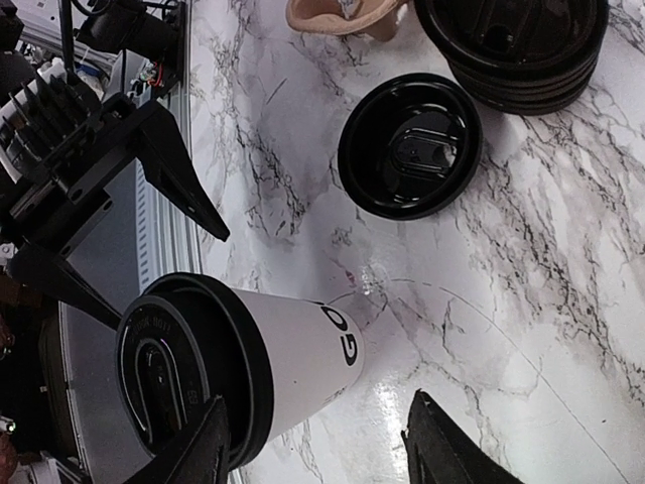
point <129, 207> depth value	42.9 cm
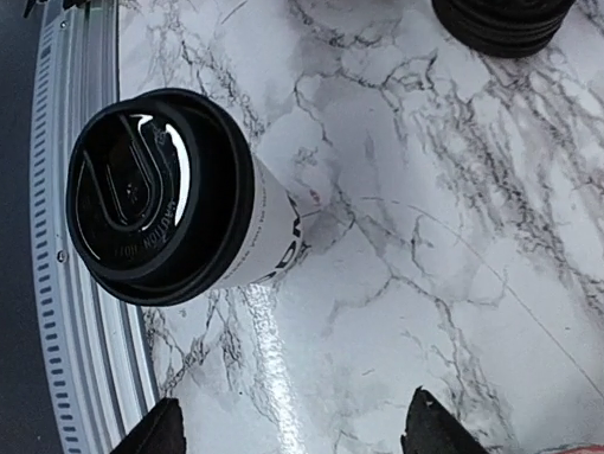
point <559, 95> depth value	21.9 cm
